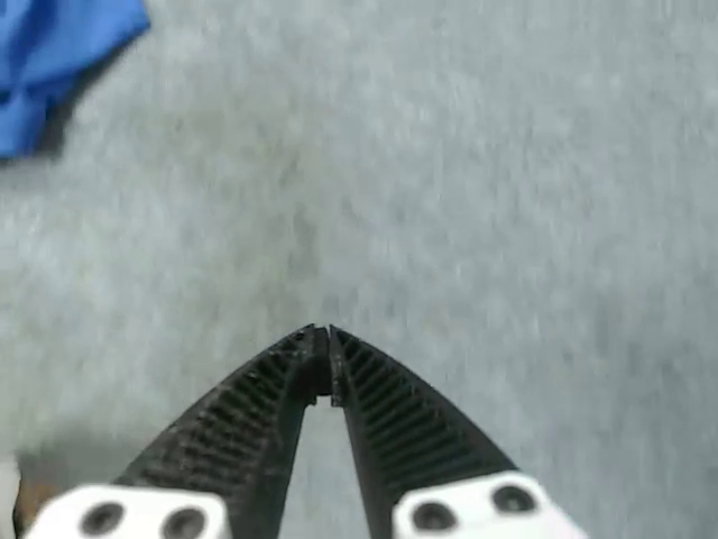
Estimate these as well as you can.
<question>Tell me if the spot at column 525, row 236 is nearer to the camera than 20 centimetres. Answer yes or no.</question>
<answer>No</answer>
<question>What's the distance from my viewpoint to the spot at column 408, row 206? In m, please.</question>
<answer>0.313 metres</answer>
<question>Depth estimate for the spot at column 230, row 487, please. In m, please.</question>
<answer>0.082 metres</answer>
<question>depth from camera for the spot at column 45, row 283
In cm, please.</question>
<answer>33.6 centimetres</answer>
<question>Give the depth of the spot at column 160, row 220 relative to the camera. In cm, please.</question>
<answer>33.1 centimetres</answer>
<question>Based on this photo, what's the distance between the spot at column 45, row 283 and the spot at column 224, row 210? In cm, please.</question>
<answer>12.9 centimetres</answer>
